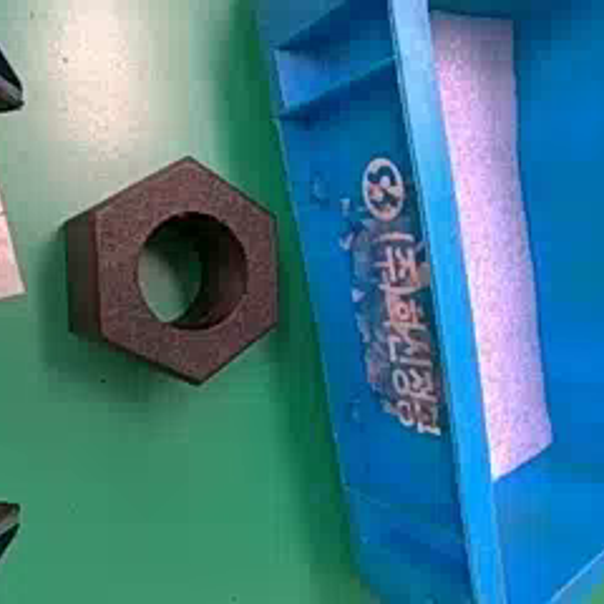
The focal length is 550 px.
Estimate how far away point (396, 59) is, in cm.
22.3
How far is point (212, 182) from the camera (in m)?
0.237
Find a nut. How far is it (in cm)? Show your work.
Pixel: (184, 197)
Opposite edges: (69, 271), (275, 271)
Size in the image = 275 - 69 = 206 px
Actual size: about 9.1 cm
Depth = focal length * actual size / size in the image = 550 * 9.1 / 206 = 24.3 cm
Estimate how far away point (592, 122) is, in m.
0.367
